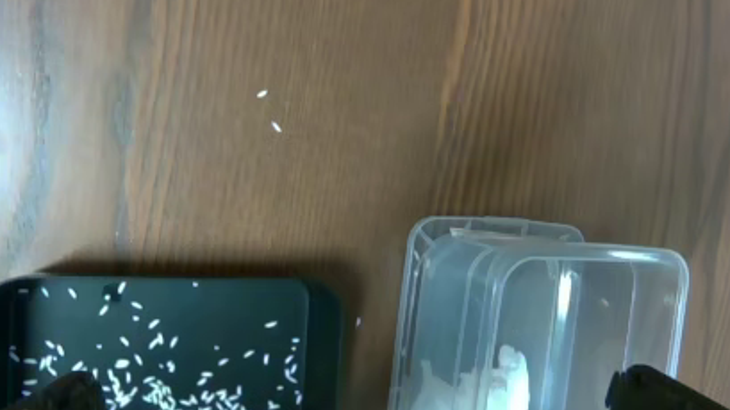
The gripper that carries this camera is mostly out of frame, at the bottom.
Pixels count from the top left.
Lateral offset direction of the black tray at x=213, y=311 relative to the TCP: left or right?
Left, no doubt.

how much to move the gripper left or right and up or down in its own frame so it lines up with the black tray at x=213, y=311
Move 8.4cm to the left and 14.3cm down.

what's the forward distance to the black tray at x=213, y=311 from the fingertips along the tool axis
Roughly 21.1cm ahead of the tips.

